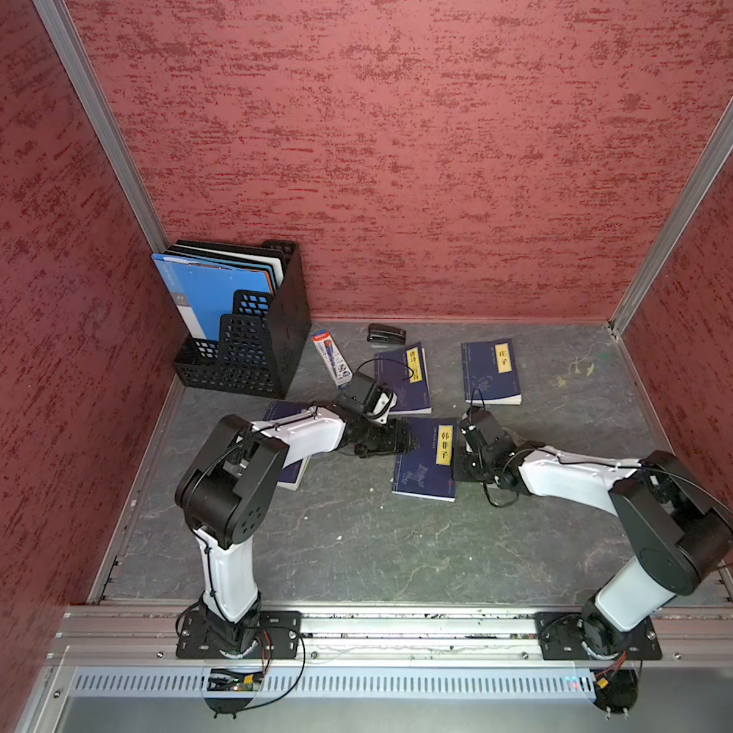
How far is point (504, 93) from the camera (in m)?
0.81
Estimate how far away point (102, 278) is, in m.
0.87
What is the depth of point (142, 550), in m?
0.85
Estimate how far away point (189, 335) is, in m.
1.06
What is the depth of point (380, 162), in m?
0.91
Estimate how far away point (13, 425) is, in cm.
66.2
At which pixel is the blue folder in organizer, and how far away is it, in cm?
(207, 294), 92.7 cm
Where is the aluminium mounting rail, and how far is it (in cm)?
(687, 636), 77.2 cm
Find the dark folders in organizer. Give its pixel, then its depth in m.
(272, 260), 0.917 m
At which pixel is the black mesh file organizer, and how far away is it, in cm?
(260, 325), 86.7 cm
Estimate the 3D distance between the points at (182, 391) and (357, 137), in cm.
72.5
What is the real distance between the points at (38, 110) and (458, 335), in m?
0.96
